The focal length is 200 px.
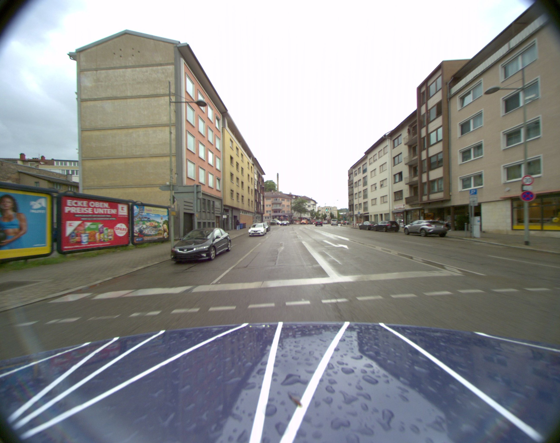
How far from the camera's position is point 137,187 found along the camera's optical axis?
1838 centimetres

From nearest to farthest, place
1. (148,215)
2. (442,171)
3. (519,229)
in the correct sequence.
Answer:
(148,215) < (519,229) < (442,171)

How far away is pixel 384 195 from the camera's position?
36500 millimetres

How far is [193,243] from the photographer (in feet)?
28.7

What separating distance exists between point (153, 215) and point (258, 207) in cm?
3802

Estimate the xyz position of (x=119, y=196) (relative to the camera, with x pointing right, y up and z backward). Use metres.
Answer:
(-15.30, 2.56, -18.59)

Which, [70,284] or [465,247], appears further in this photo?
[465,247]

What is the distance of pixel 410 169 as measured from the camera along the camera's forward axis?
28.8 m

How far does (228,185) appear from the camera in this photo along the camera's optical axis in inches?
1176

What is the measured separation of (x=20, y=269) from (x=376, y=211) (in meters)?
43.2

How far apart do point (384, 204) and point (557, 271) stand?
32602 millimetres

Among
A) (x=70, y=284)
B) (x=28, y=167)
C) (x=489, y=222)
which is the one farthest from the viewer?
(x=28, y=167)

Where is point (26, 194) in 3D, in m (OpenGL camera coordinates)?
(-9.95, 1.15, -7.70)

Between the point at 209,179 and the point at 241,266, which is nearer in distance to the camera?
the point at 241,266

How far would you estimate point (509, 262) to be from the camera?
7.17m

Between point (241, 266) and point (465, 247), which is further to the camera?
point (465, 247)

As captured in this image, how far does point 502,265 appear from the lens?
6.66 m

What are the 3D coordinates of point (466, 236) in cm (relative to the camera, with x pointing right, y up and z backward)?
(1490, -100, -1584)

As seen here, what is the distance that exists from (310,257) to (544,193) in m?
17.8

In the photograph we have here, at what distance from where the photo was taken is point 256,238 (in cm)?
2022

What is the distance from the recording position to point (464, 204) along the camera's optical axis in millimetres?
20136

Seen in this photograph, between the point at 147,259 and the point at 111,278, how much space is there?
137 inches

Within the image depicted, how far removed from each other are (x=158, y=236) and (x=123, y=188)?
7.74m
